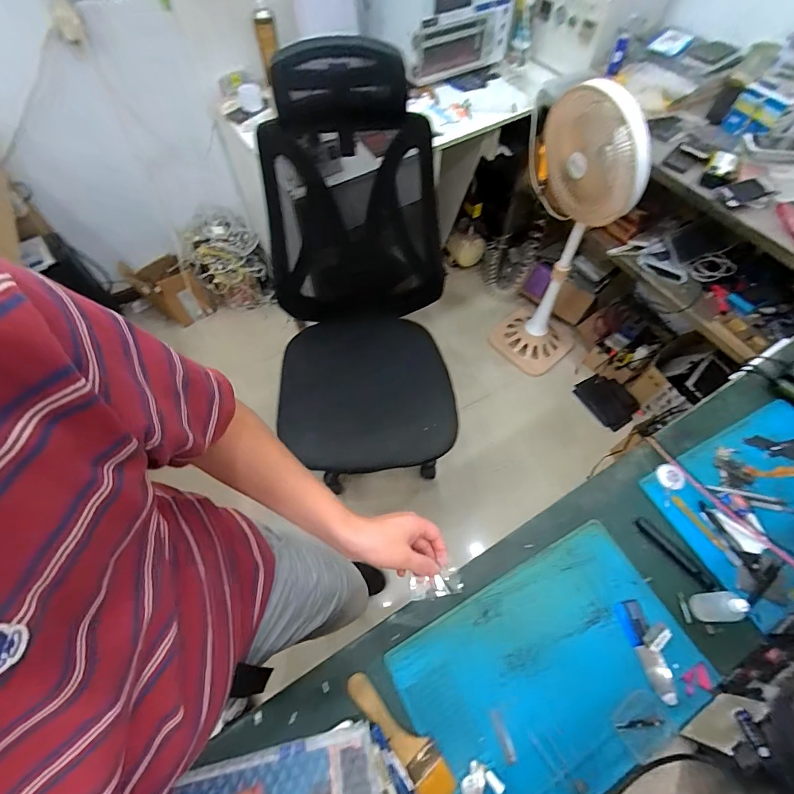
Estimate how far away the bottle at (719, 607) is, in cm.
55.0
